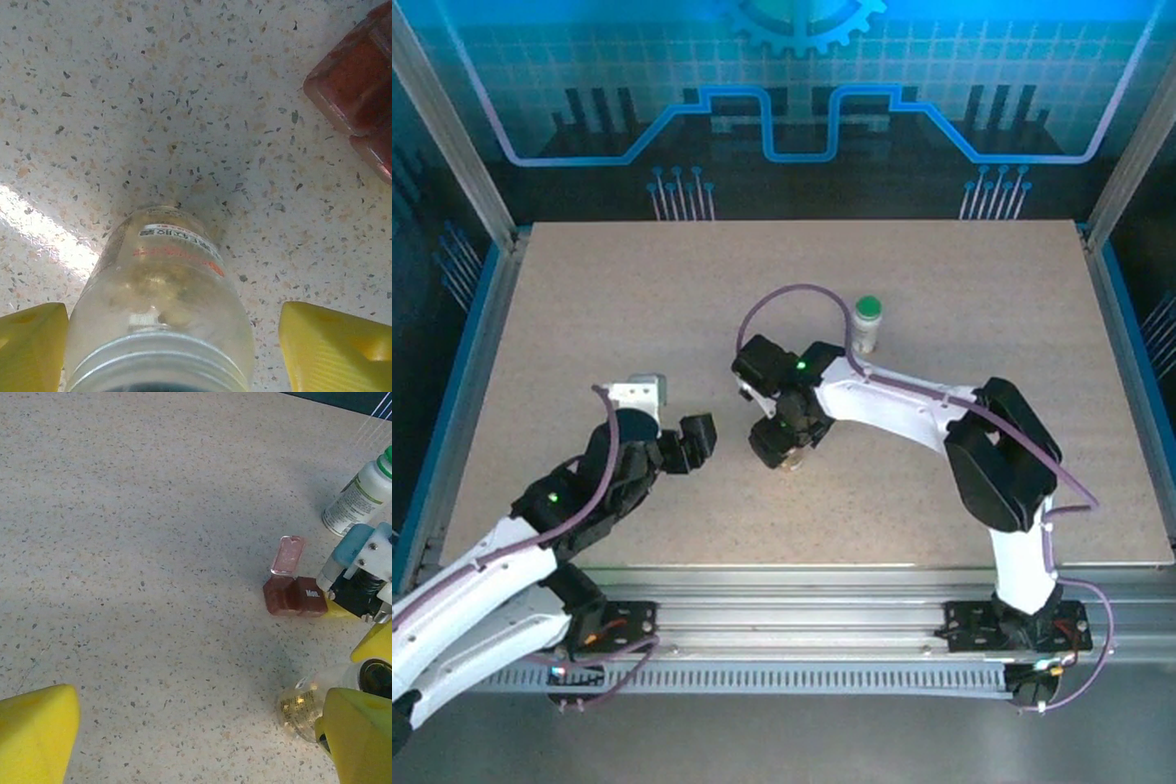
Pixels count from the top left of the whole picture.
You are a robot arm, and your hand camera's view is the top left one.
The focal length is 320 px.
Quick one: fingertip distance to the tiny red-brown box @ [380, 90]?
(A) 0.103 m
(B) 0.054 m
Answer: A
